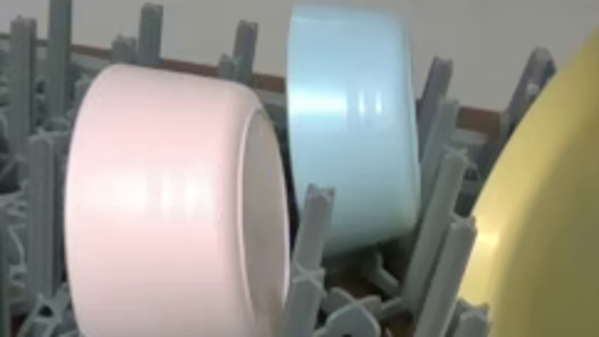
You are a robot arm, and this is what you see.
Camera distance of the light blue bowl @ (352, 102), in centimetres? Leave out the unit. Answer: 31.6
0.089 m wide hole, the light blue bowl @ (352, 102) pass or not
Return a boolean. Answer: true
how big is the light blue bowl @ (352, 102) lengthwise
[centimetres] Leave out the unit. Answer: 10.0
